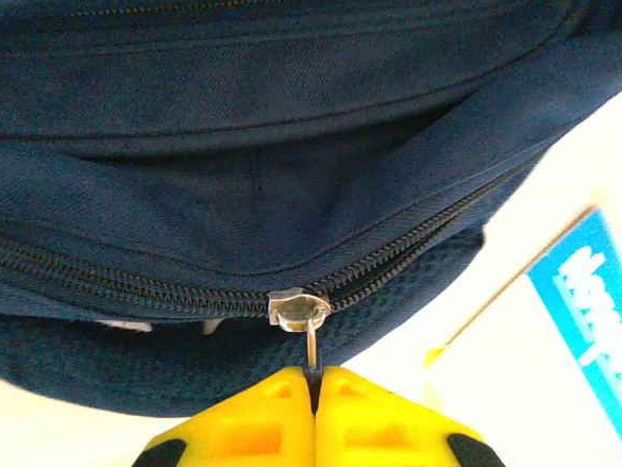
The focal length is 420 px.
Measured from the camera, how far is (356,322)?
15.9cm

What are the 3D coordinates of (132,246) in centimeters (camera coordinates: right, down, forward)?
(-5.1, 0.4, 11.8)

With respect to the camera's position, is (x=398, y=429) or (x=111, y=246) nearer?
(x=398, y=429)

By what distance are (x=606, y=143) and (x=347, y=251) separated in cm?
20.4

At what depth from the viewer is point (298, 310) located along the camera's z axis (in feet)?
0.354

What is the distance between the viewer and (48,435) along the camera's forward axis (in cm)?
16.6

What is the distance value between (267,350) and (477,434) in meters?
0.100

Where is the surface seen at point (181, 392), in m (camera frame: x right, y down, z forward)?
(-0.047, 0.058, 0.151)

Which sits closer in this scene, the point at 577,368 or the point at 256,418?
the point at 256,418

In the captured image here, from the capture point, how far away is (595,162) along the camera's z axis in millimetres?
234

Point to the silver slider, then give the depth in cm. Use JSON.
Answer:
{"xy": [297, 307], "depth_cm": 10.8}

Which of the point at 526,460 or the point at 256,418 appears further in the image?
the point at 526,460

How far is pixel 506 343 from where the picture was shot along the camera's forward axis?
0.228 m

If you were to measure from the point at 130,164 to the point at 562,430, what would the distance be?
10.83 inches

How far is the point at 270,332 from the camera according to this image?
16.0 centimetres

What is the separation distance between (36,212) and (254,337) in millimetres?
84

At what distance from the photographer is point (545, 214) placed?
0.745 feet

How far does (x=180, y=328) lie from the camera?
0.545ft
